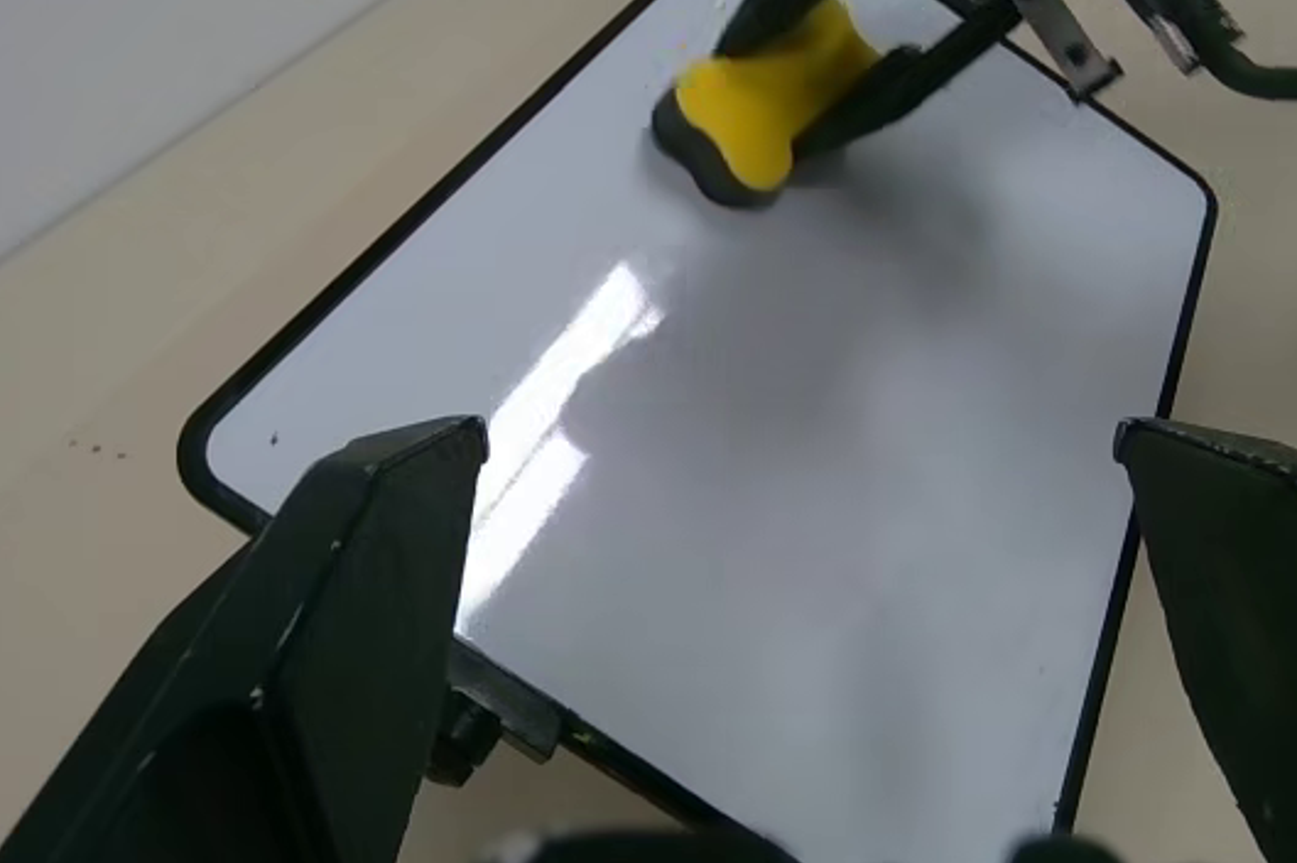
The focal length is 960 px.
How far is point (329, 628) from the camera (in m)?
0.07
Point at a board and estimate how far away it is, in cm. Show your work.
Pixel: (805, 540)
Endpoints: (456, 171), (1121, 601)
Size in pixels = √((1121 - 456)² + (601 - 171)²) = 792 px
True size ≈ 20.3 cm
Distance = focal length · true size / size in pixels = 960 · 20.3 / 792 = 24.6 cm
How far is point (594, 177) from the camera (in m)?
0.25
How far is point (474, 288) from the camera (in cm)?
22.4
